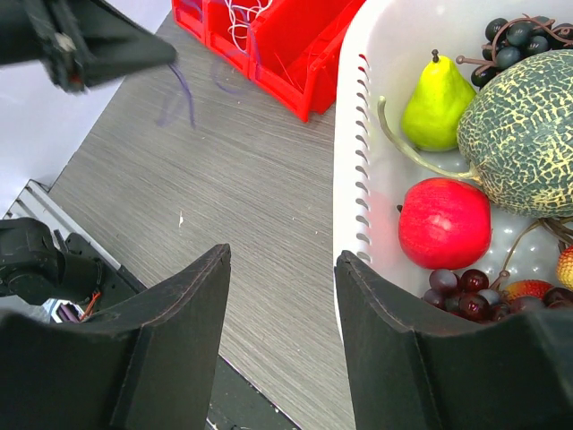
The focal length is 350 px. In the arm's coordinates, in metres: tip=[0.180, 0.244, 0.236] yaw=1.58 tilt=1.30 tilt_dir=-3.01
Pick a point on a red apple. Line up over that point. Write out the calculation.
Red apple: pixel (444, 226)
Going straight down, the gripper lands at: (383, 315)
Gap right in the image: about 0.066 m
Gap up in the image: about 0.052 m
Image right, in the arm's axes = (cos(yaw), sin(yaw)) = (cos(1.58), sin(1.58)) = (-0.009, 1.000)
Image up, in the arm's axes = (-sin(yaw), cos(yaw)) = (-1.000, -0.009)
Move = gap right * image right + gap up * image up = 0.066 * (-0.009, 1.000) + 0.052 * (-1.000, -0.009) = (-0.053, 0.066) m
New position = tip + move = (0.180, 0.244) + (-0.053, 0.066) = (0.127, 0.310) m
Length of the move = sqrt((-0.053)^2 + 0.066^2) = 0.085 m
Lined up before the move (within 0.02 m)? 0.085 >= 0.02, so no
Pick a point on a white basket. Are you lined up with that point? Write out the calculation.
White basket: pixel (392, 36)
Going straight down, the gripper lands at: (383, 315)
Gap right in the image: about 0.054 m
Gap up in the image: about 0.199 m
Image right, in the arm's axes = (cos(yaw), sin(yaw)) = (cos(1.58), sin(1.58)) = (-0.009, 1.000)
Image up, in the arm's axes = (-sin(yaw), cos(yaw)) = (-1.000, -0.009)
Move = gap right * image right + gap up * image up = 0.054 * (-0.009, 1.000) + 0.199 * (-1.000, -0.009) = (-0.199, 0.052) m
New position = tip + move = (0.180, 0.244) + (-0.199, 0.052) = (-0.019, 0.296) m
Length of the move = sqrt((-0.199)^2 + 0.052^2) = 0.206 m
Lined up (within 0.02 m)? 0.206 >= 0.02, so no
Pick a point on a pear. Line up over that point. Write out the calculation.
Pear: pixel (442, 94)
Going straight down, the gripper lands at: (383, 315)
Gap right in the image: about 0.084 m
Gap up in the image: about 0.165 m
Image right, in the arm's axes = (cos(yaw), sin(yaw)) = (cos(1.58), sin(1.58)) = (-0.009, 1.000)
Image up, in the arm's axes = (-sin(yaw), cos(yaw)) = (-1.000, -0.009)
Move = gap right * image right + gap up * image up = 0.084 * (-0.009, 1.000) + 0.165 * (-1.000, -0.009) = (-0.166, 0.083) m
New position = tip + move = (0.180, 0.244) + (-0.166, 0.083) = (0.014, 0.327) m
Length of the move = sqrt((-0.166)^2 + 0.083^2) = 0.186 m
Lined up before the move (within 0.02 m)? 0.186 >= 0.02, so no
